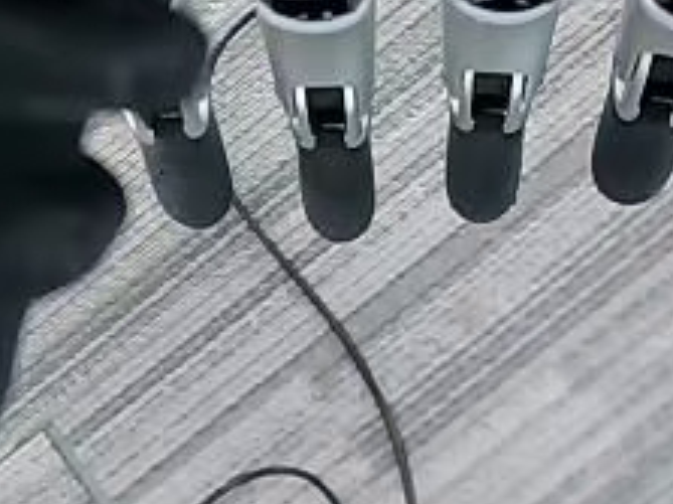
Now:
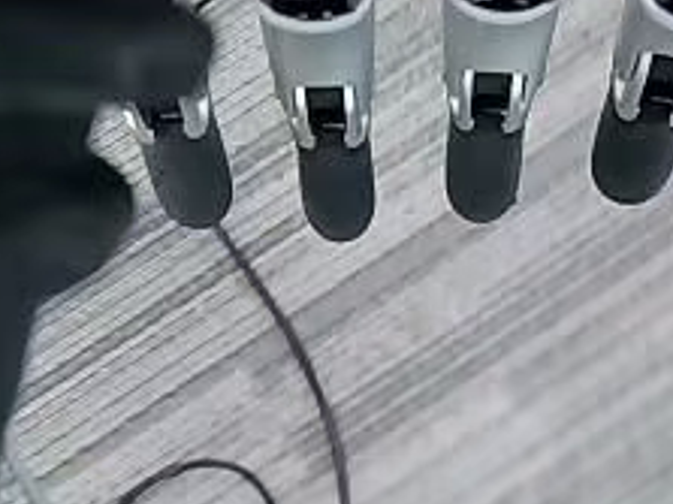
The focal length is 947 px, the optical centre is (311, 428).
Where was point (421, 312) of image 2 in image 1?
[471, 304]
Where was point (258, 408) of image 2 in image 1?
[318, 413]
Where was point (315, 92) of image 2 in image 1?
on the gripper
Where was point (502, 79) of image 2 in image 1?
on the gripper
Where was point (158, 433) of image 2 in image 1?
[224, 445]
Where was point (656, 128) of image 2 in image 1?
on the gripper
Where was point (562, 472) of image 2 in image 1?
[629, 449]
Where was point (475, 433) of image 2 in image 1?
[536, 417]
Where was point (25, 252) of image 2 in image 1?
on the gripper
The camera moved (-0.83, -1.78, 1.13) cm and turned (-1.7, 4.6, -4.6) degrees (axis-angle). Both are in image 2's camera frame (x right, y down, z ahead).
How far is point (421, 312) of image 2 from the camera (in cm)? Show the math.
Match in image 1: (471, 304)
Lens distortion: small
Without the rotation = (471, 304) rotated by (1.7, -4.6, 4.6) degrees = (405, 287)
Shift in y = 287 − 312 = -25 px
Pixels from centre = 287 − 428 = -141 px
Depth = (focal length × move down − pixels from centre × move ahead) ÷ shift = (947 × (-1.78) − (-141) × 1.13) ÷ (-25) = (-1685.66 − (-159.33)) ÷ (-25) = -1526.33 ÷ (-25) = 61.1 cm
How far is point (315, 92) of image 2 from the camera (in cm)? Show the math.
Match in image 1: it moves with the camera, so can't triangulate
Depth by eye ≈ 16.3 cm
